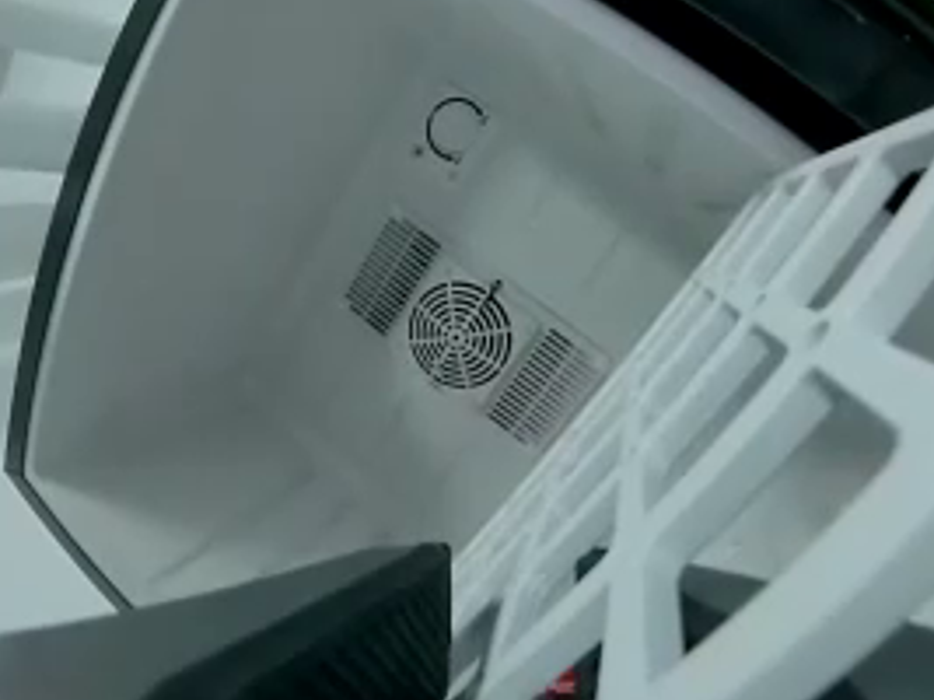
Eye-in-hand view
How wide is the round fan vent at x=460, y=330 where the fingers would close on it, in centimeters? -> About 7.9 cm
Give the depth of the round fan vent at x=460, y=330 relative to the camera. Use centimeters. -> About 39.1 cm
